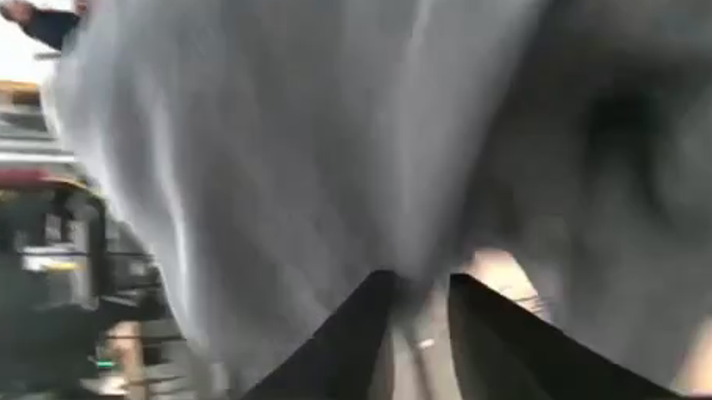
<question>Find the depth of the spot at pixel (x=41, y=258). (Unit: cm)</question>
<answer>260.6 cm from the camera.</answer>
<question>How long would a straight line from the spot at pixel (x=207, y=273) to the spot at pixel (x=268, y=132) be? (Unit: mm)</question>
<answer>Roughly 39 mm.</answer>
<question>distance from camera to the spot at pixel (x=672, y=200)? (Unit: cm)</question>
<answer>The depth is 10.6 cm.</answer>
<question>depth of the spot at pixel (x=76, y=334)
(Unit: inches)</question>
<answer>Depth: 101.1 in.</answer>
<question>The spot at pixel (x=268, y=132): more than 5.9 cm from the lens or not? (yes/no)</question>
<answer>Yes.</answer>
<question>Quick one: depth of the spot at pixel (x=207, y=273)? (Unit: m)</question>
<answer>Somewhere near 0.127 m.</answer>
